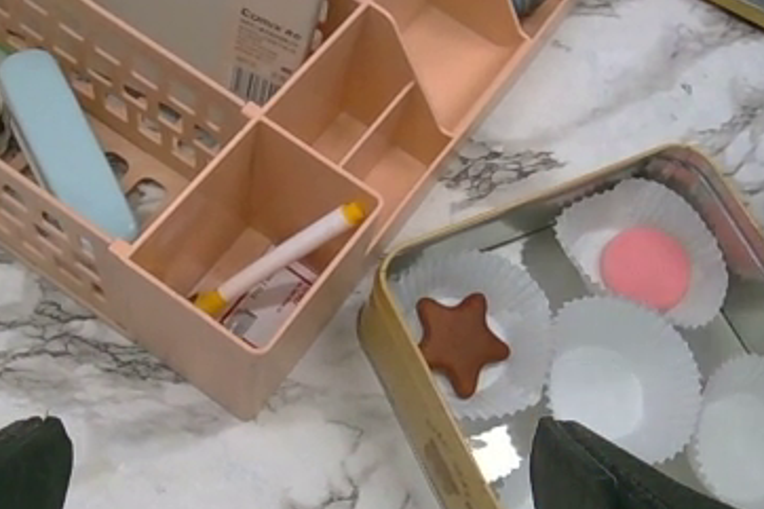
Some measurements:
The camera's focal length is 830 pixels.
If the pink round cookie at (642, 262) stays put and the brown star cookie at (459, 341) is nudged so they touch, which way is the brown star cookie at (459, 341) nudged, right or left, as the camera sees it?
Right.
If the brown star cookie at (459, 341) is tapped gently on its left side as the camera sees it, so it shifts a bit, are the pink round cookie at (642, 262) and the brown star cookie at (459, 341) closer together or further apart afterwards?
Closer together.
